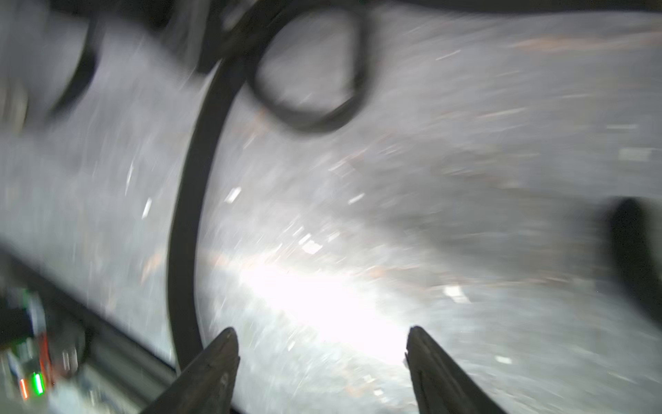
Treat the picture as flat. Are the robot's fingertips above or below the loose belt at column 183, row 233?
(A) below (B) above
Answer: A
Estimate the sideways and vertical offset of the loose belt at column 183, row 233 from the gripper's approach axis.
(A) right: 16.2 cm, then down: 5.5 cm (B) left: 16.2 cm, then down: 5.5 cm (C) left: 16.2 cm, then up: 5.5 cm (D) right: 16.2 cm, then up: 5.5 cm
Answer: B
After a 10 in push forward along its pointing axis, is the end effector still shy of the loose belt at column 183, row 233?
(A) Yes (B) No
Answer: B
